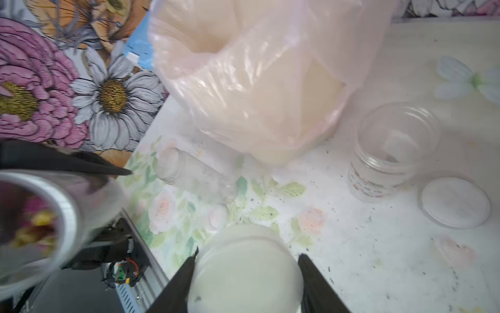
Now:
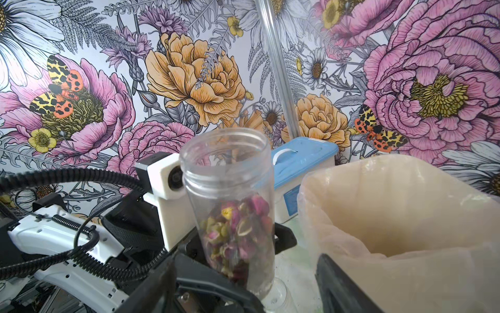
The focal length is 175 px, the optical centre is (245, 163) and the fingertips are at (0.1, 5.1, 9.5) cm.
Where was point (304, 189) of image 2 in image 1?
[154, 22]
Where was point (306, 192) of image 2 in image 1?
[157, 25]
